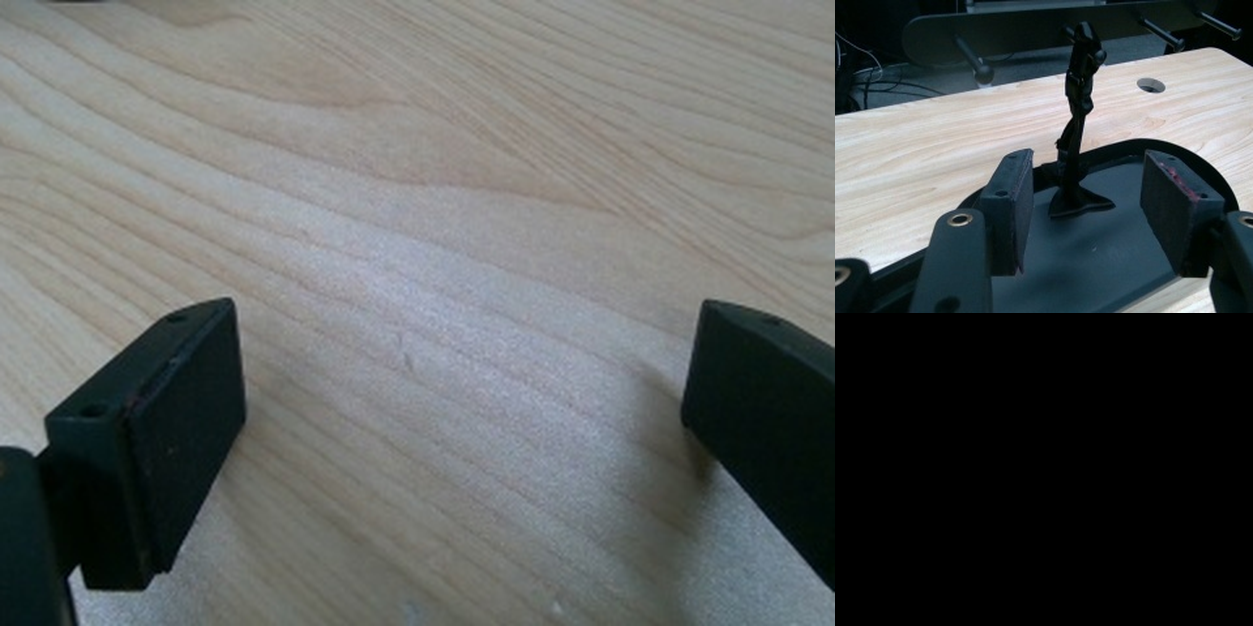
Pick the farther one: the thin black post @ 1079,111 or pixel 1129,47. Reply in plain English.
That's pixel 1129,47.
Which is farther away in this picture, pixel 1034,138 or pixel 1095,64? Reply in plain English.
Looks like pixel 1034,138.
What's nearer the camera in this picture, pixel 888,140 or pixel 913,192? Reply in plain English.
Pixel 913,192 is closer.
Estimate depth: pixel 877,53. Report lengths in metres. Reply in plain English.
The camera is 1.63 meters from pixel 877,53.
